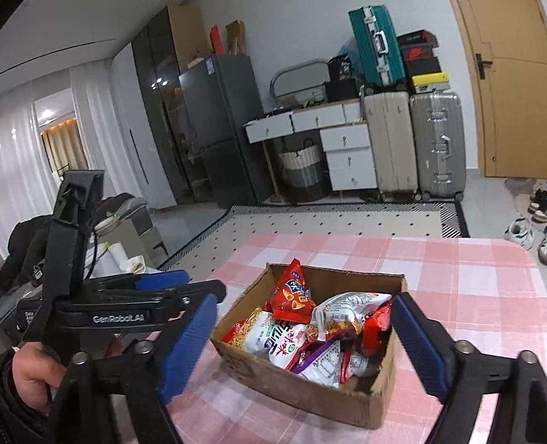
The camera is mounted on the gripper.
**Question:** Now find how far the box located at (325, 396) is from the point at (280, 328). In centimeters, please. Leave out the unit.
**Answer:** 11.2

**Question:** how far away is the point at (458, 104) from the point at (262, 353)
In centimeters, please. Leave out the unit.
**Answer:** 175.7

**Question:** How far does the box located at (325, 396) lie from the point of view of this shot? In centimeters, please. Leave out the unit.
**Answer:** 18.2

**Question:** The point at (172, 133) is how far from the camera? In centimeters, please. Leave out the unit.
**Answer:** 254.4

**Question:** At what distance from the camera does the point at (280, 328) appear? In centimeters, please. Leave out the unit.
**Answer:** 28.5

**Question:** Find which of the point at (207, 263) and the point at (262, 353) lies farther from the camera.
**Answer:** point at (207, 263)

